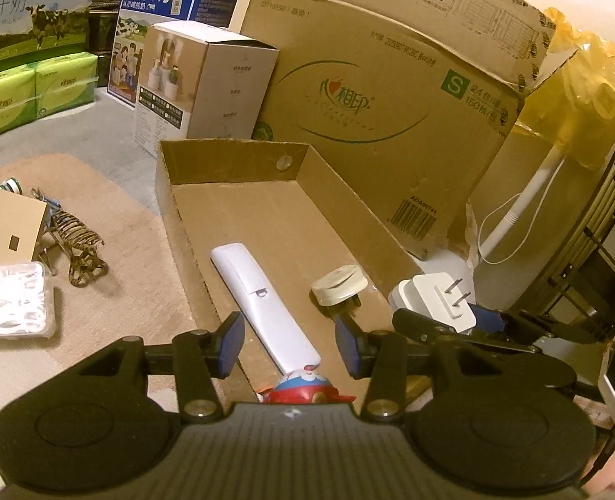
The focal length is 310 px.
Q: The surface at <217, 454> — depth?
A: The surface at <217, 454> sits about 4.6 centimetres away.
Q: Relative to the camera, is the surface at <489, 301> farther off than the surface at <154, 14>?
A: yes
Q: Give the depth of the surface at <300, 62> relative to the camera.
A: The surface at <300, 62> sits about 36.3 centimetres away.
